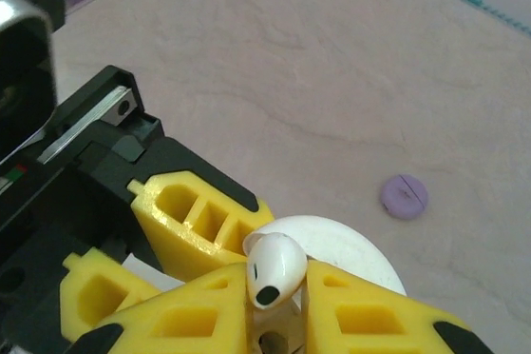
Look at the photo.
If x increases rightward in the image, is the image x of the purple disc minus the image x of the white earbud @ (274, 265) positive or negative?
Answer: positive
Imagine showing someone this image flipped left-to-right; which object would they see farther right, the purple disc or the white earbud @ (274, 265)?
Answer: the white earbud
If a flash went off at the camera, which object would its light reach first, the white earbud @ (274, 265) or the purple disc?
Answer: the white earbud
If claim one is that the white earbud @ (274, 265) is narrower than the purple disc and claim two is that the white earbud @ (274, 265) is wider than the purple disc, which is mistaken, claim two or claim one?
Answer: claim two
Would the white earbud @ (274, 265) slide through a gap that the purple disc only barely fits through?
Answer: yes
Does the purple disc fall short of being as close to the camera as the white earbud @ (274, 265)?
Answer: yes
